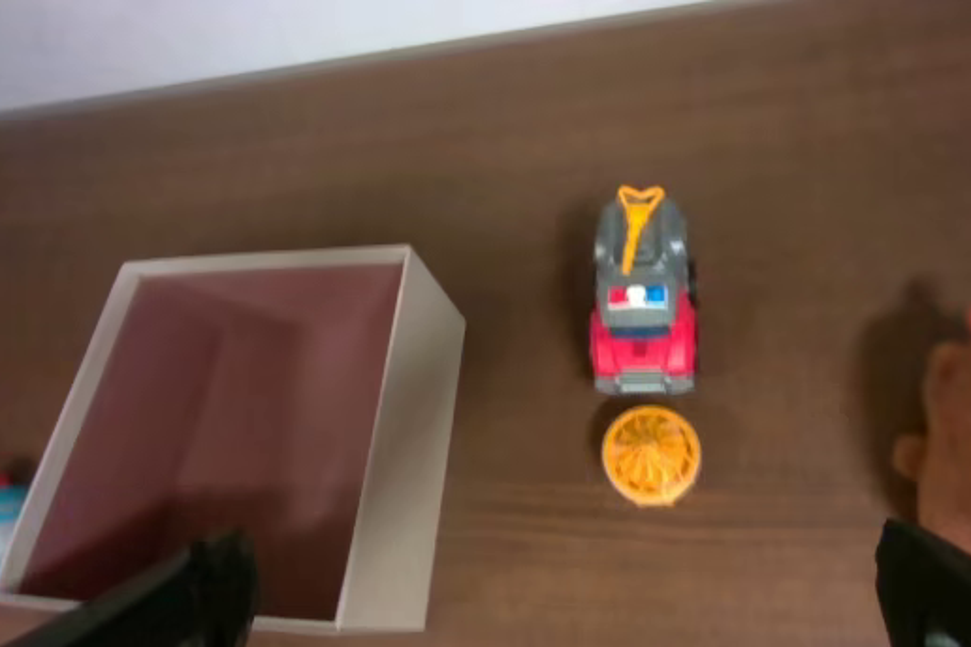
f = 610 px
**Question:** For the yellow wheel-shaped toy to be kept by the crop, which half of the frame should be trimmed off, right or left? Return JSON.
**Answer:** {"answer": "left"}

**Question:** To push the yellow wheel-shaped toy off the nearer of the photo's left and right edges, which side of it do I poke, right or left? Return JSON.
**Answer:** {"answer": "left"}

